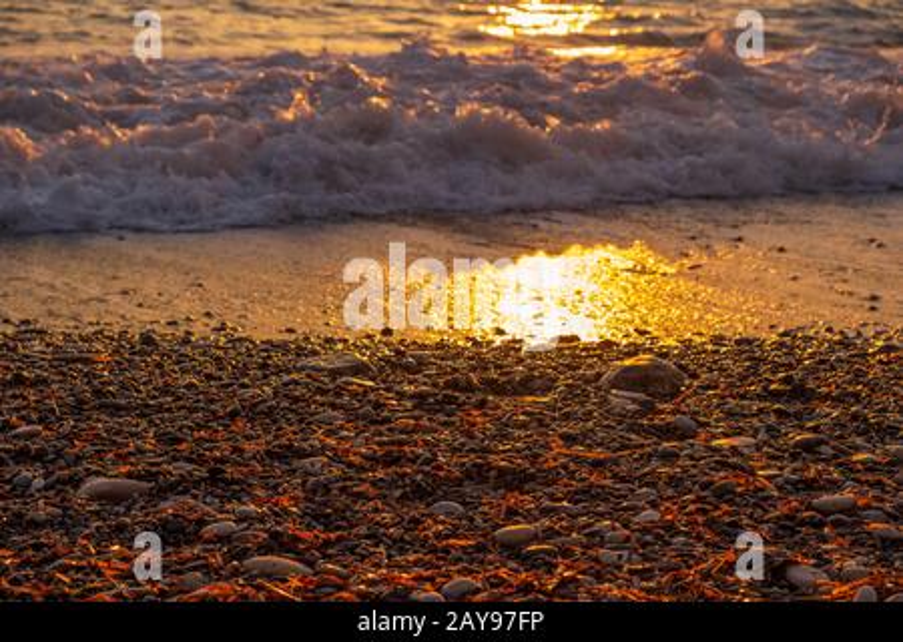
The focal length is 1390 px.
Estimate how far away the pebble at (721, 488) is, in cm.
415.6
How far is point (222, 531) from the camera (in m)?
3.816
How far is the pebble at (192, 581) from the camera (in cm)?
351.8
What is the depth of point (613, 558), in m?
3.703
